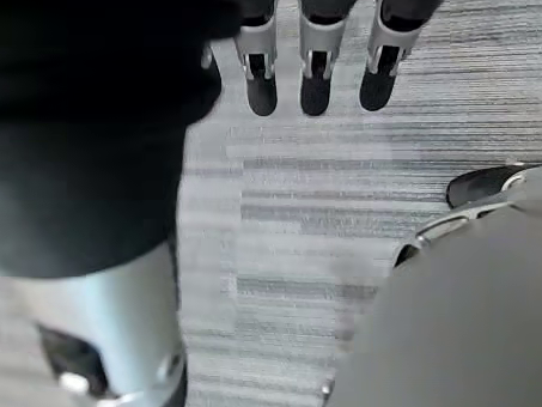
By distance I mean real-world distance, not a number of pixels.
pixel (151, 163) ↔ pixel (152, 272) distance - 2.5 cm
camera range to pixel (349, 5) - 12.8 cm
pixel (269, 241) or pixel (505, 340) in front - Pixel (505, 340)
